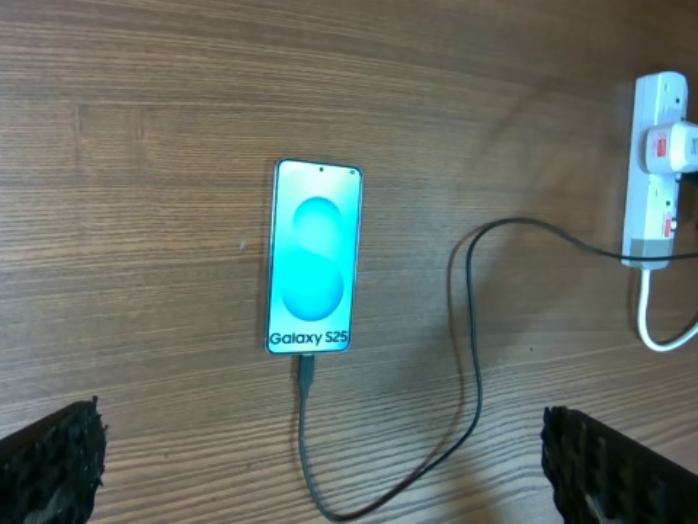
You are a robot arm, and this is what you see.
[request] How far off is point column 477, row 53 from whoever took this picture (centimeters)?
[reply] 41.9cm
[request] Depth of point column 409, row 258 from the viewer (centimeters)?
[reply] 40.7cm
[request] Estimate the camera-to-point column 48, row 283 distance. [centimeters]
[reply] 28.9cm
